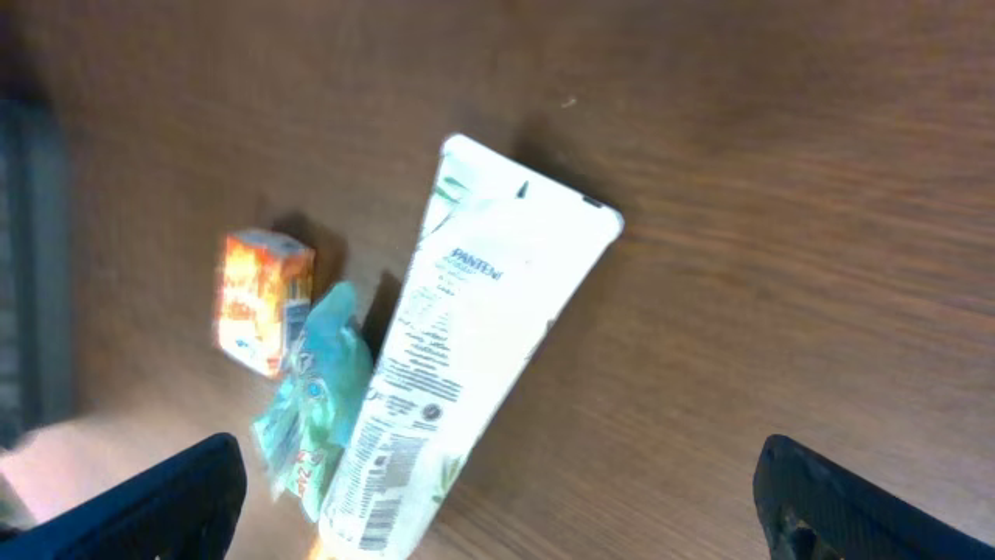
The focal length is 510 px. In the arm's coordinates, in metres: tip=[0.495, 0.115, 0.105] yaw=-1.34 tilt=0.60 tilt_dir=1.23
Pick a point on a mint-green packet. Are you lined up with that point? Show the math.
Mint-green packet: pixel (302, 428)
Where the gripper would land, going straight down: (645, 336)
Error right in the image: about -0.154 m
Error up in the image: about -0.057 m
Image right, in the arm's axes = (cos(yaw), sin(yaw)) = (cos(-1.34), sin(-1.34)) = (0.229, -0.973)
Image up, in the arm's axes = (-sin(yaw), cos(yaw)) = (0.973, 0.229)
Move = error right * image right + error up * image up = -0.154 * (0.229, -0.973) + (-0.057) * (0.973, 0.229) = (-0.091, 0.137) m
New position = tip + move = (0.495, 0.115) + (-0.091, 0.137) = (0.404, 0.252) m
Length of the move = sqrt((-0.091)^2 + 0.137^2) = 0.164 m
Lined up (within 0.02 m)? 0.164 >= 0.02, so no
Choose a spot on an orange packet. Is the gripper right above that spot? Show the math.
Orange packet: pixel (268, 262)
Where the gripper would land, going straight down: (645, 336)
Error right in the image: about -0.201 m
Error up in the image: about 0.020 m
Image right, in the arm's axes = (cos(yaw), sin(yaw)) = (cos(-1.34), sin(-1.34)) = (0.229, -0.973)
Image up, in the arm's axes = (-sin(yaw), cos(yaw)) = (0.973, 0.229)
Move = error right * image right + error up * image up = -0.201 * (0.229, -0.973) + 0.020 * (0.973, 0.229) = (-0.027, 0.200) m
New position = tip + move = (0.495, 0.115) + (-0.027, 0.200) = (0.468, 0.315) m
Length of the move = sqrt((-0.027)^2 + 0.200^2) = 0.202 m
Lined up (within 0.02 m)? 0.202 >= 0.02, so no
